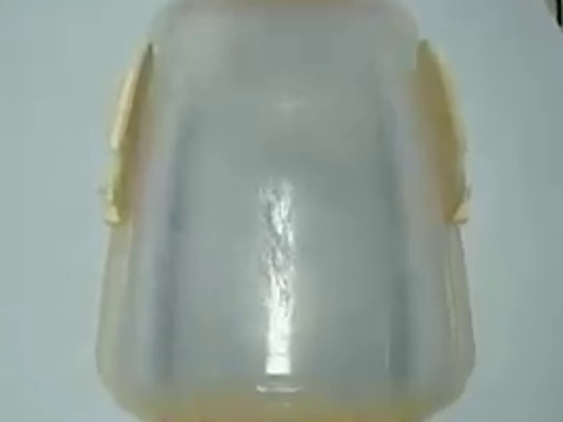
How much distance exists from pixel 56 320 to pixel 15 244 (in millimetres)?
51

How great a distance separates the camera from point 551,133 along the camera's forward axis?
0.776ft

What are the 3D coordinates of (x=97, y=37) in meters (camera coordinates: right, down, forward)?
(-0.124, -0.117, 0.270)

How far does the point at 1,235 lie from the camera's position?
211 mm

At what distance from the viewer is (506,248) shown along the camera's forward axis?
0.206 meters

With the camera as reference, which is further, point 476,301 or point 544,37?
point 544,37

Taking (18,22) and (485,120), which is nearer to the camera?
(485,120)

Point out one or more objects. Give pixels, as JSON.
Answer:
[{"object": "clear container", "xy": [284, 207]}]

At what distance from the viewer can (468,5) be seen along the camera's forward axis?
0.283 metres

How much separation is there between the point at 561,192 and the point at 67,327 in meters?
0.268

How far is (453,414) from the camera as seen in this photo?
0.173m

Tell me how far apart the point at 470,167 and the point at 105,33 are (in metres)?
0.243

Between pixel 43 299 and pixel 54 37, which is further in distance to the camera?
pixel 54 37

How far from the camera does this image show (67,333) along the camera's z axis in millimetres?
190

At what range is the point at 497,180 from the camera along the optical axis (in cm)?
22.2

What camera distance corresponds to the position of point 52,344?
18.8 centimetres

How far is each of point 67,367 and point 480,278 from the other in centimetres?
19.9

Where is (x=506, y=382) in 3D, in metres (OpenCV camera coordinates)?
(0.103, 0.078, 0.178)
